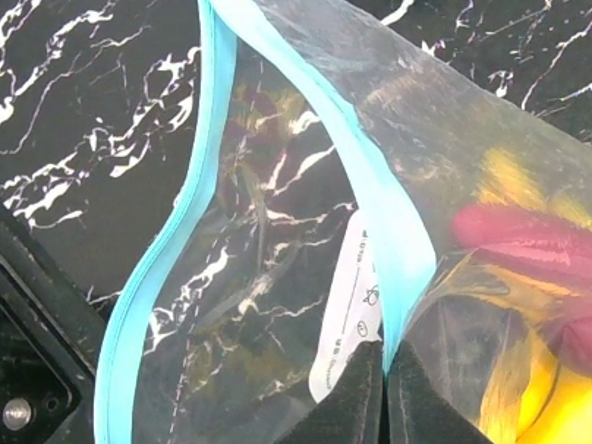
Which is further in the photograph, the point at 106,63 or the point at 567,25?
the point at 106,63

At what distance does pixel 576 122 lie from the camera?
0.370m

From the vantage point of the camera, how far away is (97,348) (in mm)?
435

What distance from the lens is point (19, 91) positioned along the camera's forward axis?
519mm

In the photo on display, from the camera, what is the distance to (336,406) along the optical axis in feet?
0.332

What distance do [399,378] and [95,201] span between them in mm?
388

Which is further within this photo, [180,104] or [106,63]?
[106,63]

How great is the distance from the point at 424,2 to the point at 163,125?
198 mm

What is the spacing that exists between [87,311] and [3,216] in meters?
0.104

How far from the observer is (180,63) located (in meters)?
0.478

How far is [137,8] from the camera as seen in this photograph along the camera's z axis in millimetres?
505

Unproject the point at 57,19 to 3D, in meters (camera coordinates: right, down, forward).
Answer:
(-0.177, -0.152, 0.527)

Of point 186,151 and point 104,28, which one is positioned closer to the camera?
point 186,151

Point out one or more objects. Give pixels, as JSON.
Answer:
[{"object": "zip-top bag", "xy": [255, 282]}, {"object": "yellow banana", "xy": [570, 421]}, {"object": "zipper", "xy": [156, 282]}]

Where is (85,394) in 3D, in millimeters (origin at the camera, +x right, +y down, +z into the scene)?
(-135, 113, 428)

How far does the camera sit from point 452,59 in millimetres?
410

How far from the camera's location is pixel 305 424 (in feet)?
0.307

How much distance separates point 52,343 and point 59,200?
0.102 metres
